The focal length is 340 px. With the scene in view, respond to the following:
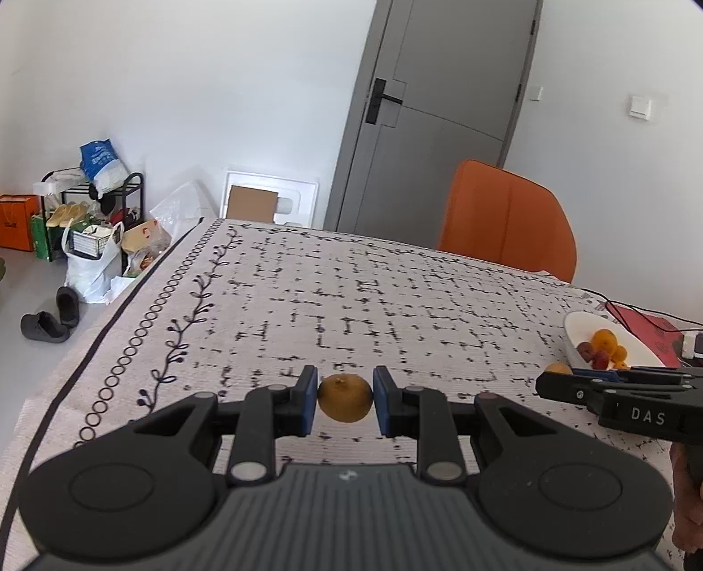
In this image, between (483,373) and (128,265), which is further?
(128,265)

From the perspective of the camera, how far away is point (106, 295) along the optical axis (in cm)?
124.0

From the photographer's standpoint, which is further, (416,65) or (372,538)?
(416,65)

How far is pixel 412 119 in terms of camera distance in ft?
4.89

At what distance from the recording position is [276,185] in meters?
1.57

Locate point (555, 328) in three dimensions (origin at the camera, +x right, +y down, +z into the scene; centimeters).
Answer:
(26.8, 5.5, 37.9)

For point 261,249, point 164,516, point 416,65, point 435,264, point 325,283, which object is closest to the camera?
point 164,516

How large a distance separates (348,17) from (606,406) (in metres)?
1.72

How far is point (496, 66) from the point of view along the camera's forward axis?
4.482ft

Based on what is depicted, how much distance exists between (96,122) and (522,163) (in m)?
2.28

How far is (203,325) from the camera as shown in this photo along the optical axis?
0.24 meters

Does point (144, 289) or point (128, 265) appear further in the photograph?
point (128, 265)

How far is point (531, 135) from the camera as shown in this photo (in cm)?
139.9

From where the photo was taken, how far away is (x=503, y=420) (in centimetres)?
7.7

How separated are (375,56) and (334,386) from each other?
164.4 centimetres

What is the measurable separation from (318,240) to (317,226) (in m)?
1.30

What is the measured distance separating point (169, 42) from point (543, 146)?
189.3cm

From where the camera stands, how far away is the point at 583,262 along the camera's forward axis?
1.06m

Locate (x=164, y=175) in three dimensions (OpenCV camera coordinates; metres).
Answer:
(-0.970, -0.578, 1.478)

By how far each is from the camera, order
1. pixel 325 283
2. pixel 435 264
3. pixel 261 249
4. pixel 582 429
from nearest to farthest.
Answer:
pixel 582 429, pixel 325 283, pixel 261 249, pixel 435 264

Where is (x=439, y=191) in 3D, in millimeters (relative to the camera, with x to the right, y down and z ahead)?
(464, -502, 1682)

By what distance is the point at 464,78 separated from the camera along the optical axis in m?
1.40

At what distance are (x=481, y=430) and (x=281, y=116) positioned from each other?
163.6 centimetres
